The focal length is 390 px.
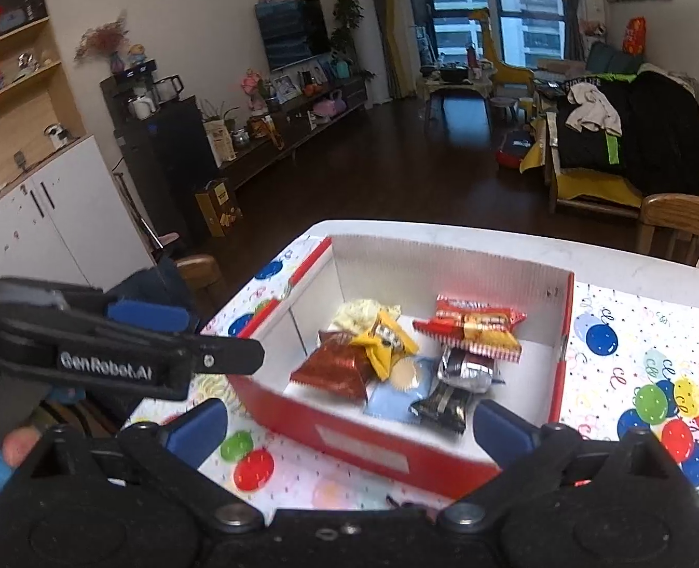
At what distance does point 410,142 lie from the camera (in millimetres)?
3112

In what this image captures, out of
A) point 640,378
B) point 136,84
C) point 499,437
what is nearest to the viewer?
point 499,437

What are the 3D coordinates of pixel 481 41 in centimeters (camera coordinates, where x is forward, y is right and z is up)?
(364.7, 150.2, 282.6)

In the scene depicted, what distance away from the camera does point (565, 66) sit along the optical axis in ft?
10.487

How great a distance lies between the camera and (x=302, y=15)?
3.280 meters

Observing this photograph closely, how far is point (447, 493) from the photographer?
0.282 meters

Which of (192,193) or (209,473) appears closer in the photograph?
(209,473)

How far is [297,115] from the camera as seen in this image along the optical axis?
3.189 m

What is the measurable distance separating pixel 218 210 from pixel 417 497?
2297 mm

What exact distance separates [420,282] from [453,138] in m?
2.978

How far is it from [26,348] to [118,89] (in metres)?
2.491

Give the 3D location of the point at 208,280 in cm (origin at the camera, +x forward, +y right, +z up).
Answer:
(69.7, -26.4, 1.0)

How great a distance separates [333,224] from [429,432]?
446 millimetres

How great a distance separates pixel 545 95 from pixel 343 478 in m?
2.546

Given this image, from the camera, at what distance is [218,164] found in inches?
98.08

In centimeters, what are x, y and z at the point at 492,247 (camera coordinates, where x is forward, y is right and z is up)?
(55.9, 21.7, 5.8)

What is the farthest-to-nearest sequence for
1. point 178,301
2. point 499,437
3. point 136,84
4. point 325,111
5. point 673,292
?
point 325,111 > point 136,84 > point 178,301 > point 673,292 > point 499,437

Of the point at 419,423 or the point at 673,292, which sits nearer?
the point at 419,423

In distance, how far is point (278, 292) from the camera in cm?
56.8

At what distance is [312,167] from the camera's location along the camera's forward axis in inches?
117.64

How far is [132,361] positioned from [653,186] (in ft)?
6.733

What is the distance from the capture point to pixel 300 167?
306.3cm

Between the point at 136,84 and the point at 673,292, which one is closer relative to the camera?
the point at 673,292
